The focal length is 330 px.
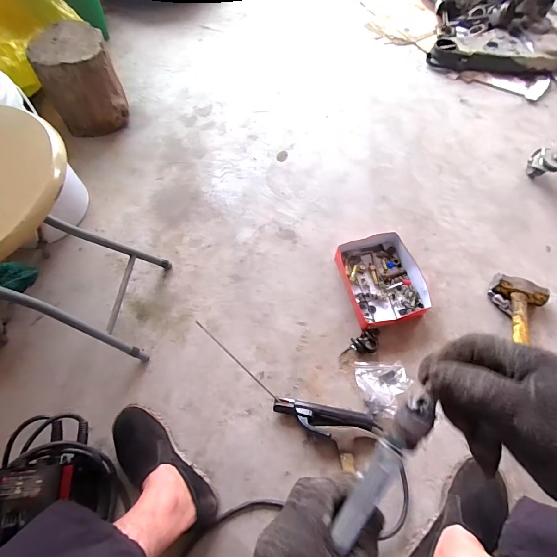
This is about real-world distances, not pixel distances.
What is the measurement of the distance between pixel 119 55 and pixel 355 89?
89.9cm

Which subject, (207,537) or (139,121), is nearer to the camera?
(207,537)

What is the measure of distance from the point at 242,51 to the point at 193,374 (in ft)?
3.821

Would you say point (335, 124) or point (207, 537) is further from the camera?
point (335, 124)

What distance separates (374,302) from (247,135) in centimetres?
65.0

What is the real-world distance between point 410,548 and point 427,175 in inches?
33.43

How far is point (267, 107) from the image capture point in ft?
3.548

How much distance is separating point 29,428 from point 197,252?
19.07 inches

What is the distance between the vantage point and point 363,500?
0.854ft

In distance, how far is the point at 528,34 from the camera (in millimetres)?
1107

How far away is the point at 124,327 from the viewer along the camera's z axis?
0.783 m

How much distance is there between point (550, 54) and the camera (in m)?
1.042

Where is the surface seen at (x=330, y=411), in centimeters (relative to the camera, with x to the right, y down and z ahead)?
(10.3, 26.2, 65.7)

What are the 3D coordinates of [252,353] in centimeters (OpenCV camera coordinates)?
(-5.7, 16.5, 73.5)

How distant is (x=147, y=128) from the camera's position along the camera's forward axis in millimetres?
1071

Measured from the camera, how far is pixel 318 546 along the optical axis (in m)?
0.243

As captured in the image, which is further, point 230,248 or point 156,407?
point 230,248

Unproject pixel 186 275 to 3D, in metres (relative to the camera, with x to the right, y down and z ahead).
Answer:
(-0.227, -0.007, 0.816)

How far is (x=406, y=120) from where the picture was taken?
40.33 inches

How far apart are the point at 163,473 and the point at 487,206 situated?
3.139 feet

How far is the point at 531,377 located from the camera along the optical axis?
0.718ft

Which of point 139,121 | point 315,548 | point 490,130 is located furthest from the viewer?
point 139,121

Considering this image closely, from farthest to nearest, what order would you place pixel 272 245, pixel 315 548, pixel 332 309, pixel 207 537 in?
1. pixel 272 245
2. pixel 332 309
3. pixel 207 537
4. pixel 315 548
